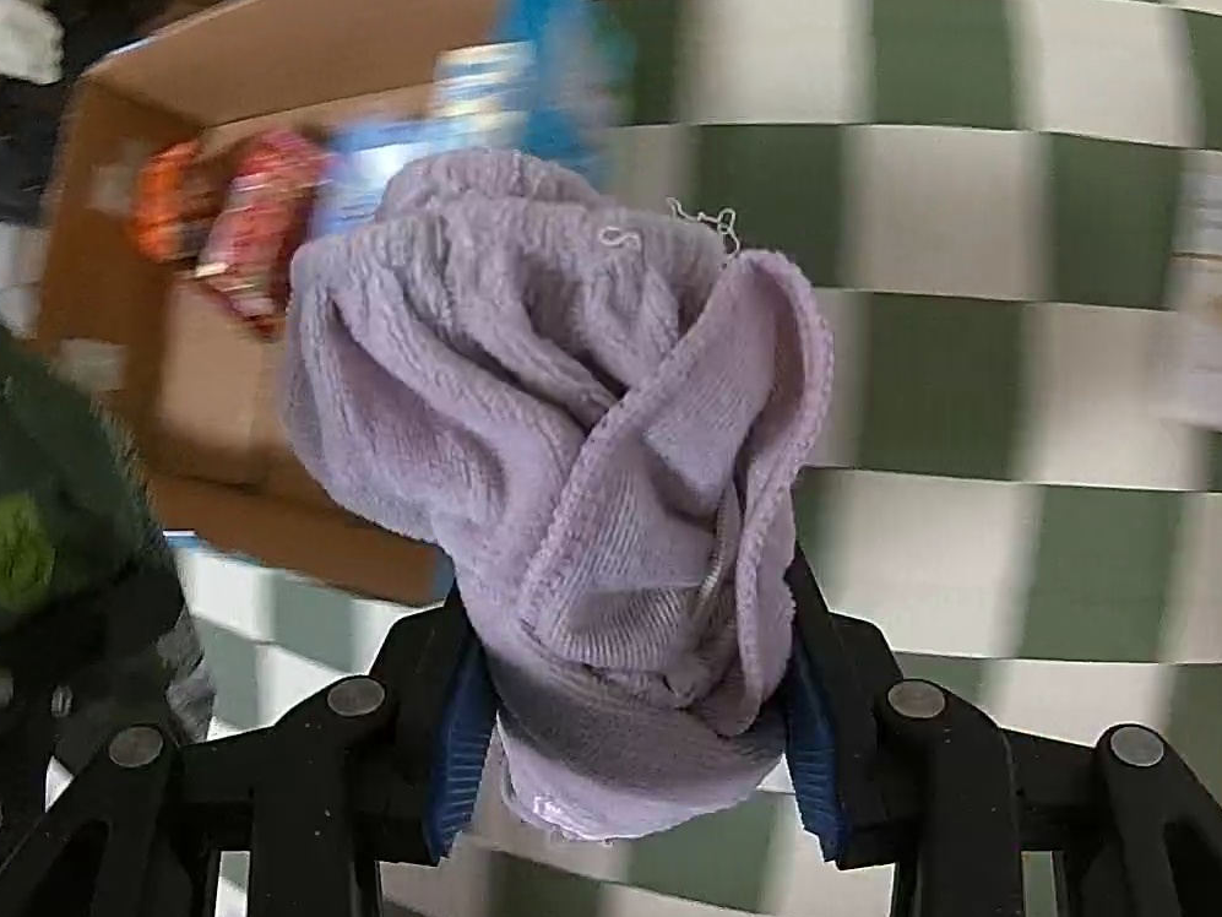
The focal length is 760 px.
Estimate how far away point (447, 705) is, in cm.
8.3
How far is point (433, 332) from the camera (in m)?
0.087
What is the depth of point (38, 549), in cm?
11.0
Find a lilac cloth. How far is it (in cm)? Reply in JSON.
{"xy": [539, 376], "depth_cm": 8.5}
